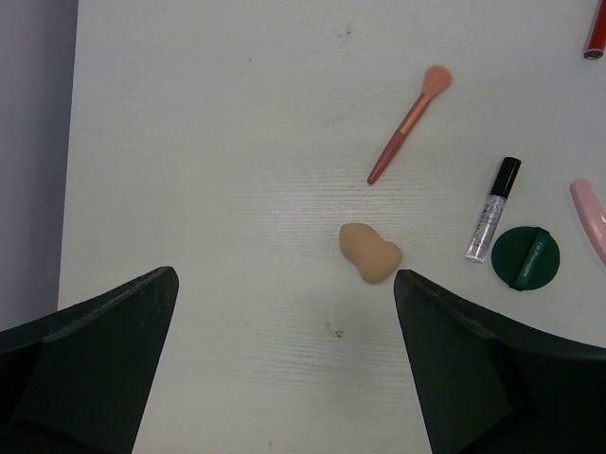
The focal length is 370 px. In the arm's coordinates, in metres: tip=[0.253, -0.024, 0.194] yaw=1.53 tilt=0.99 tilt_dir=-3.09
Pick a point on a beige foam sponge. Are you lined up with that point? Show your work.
Beige foam sponge: pixel (375, 255)
Where the gripper would land if lowered vertically: (323, 272)
Gap right in the picture ~ 0.045 m
Gap up in the picture ~ 0.013 m
Picture right, in the arm's axes = (cos(yaw), sin(yaw)) = (cos(1.53), sin(1.53)) = (0.041, 0.999)
Picture up, in the arm's axes = (-sin(yaw), cos(yaw)) = (-0.999, 0.041)
Move = gap right * picture right + gap up * picture up = 0.045 * (0.041, 0.999) + 0.013 * (-0.999, 0.041) = (-0.011, 0.045) m
New position = tip + move = (0.253, -0.024) + (-0.011, 0.045) = (0.242, 0.021) m
Distance to move = sqrt((-0.011)**2 + 0.045**2) = 0.046 m
Lined up (within 0.02 m)? 0.046 >= 0.02, so no
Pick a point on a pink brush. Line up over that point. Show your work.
Pink brush: pixel (590, 208)
Where the gripper would land if lowered vertically: (323, 272)
Gap right in the picture ~ 0.216 m
Gap up in the picture ~ 0.050 m
Picture right, in the arm's axes = (cos(yaw), sin(yaw)) = (cos(1.53), sin(1.53)) = (0.041, 0.999)
Picture up, in the arm's axes = (-sin(yaw), cos(yaw)) = (-0.999, 0.041)
Move = gap right * picture right + gap up * picture up = 0.216 * (0.041, 0.999) + 0.050 * (-0.999, 0.041) = (-0.041, 0.218) m
New position = tip + move = (0.253, -0.024) + (-0.041, 0.218) = (0.212, 0.194) m
Distance to move = sqrt((-0.041)**2 + 0.218**2) = 0.222 m
Lined up before moving (within 0.02 m)? 0.222 >= 0.02, so no
